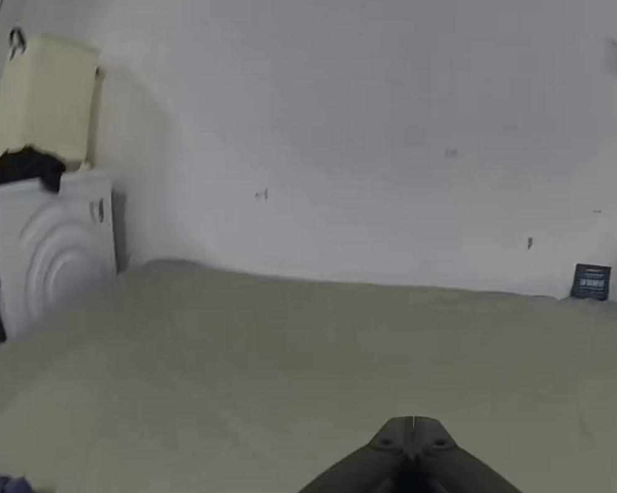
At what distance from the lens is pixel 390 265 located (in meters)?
1.239

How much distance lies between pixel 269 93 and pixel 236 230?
0.507 meters

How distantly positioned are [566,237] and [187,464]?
53.57 inches

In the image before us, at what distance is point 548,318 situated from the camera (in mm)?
852

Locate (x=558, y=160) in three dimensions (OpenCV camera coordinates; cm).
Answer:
(88.1, -34.0, 103.4)

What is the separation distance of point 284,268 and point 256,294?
28.9 centimetres

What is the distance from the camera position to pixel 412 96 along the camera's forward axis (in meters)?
1.115

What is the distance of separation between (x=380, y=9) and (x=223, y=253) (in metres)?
1.060

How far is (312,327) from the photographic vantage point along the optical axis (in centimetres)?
83.6

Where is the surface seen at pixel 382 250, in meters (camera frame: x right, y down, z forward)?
(0.261, 0.013, 1.236)

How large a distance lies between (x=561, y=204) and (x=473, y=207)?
351mm

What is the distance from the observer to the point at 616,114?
93.5 cm

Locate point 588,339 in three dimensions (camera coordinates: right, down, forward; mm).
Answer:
(729, 247, 704)

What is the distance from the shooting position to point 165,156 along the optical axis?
135.0cm

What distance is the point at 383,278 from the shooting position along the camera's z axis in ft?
4.114

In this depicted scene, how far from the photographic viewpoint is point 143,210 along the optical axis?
141.6 centimetres

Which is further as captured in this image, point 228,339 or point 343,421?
point 228,339

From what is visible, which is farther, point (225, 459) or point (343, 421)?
point (343, 421)

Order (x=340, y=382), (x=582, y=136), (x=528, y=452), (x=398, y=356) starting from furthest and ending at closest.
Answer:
(x=582, y=136) → (x=398, y=356) → (x=340, y=382) → (x=528, y=452)

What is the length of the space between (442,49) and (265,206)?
839mm

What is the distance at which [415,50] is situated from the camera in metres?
1.080

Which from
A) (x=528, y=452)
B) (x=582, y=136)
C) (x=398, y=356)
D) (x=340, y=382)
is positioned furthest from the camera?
(x=582, y=136)

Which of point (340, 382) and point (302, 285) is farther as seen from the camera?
point (302, 285)
